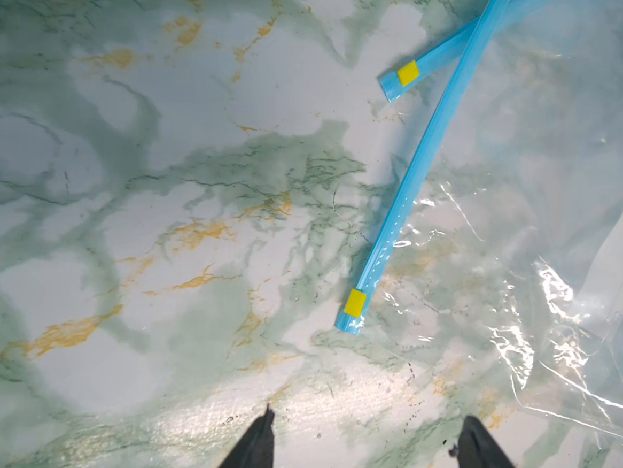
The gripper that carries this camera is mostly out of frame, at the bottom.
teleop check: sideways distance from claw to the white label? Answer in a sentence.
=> With respect to the gripper tips, the lateral displacement of the white label is 22.7 cm to the right.
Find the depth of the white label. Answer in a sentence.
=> Relative to the camera, the white label sits at a depth of 32.4 cm.
